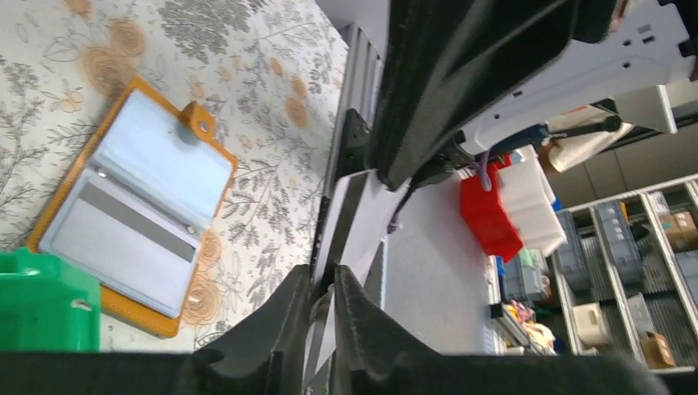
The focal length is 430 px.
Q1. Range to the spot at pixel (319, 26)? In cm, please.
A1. 61.5 cm

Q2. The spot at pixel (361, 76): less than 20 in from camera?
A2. no

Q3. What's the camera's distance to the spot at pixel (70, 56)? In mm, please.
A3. 283 mm

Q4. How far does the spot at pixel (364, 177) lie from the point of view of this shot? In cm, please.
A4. 13.6 cm

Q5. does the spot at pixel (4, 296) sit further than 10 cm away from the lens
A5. yes

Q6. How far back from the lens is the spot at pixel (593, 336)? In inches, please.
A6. 137.0 in

